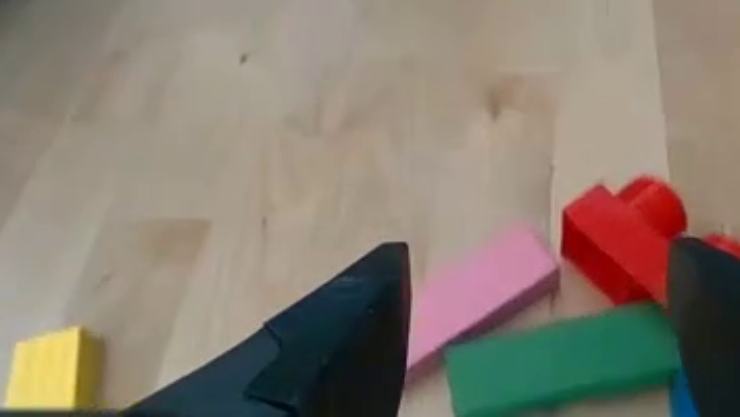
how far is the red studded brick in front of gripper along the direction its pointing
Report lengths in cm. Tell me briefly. The red studded brick: 10 centimeters.
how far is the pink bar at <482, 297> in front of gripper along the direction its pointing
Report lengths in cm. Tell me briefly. The pink bar at <482, 297>: 11 centimeters.
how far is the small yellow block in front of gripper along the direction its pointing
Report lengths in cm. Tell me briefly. The small yellow block: 10 centimeters.
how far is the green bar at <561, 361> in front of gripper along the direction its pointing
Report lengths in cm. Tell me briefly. The green bar at <561, 361>: 9 centimeters.
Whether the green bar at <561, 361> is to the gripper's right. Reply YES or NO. YES
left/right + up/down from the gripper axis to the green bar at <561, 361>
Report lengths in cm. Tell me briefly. The gripper should go 2 centimeters right and 8 centimeters down.
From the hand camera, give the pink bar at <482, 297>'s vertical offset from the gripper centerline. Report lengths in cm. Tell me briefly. Just 7 centimeters down.
